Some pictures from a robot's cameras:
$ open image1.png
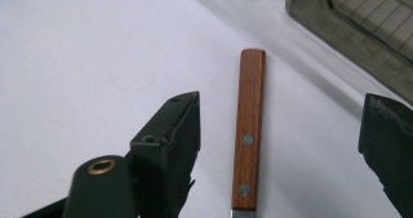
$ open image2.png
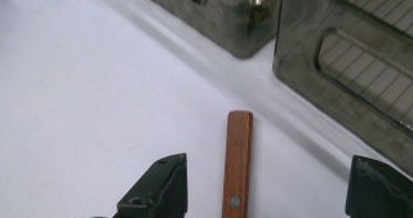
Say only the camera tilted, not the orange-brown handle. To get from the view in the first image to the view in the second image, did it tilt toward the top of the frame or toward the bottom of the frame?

toward the top of the frame

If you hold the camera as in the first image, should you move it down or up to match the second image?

up

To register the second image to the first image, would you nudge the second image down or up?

up

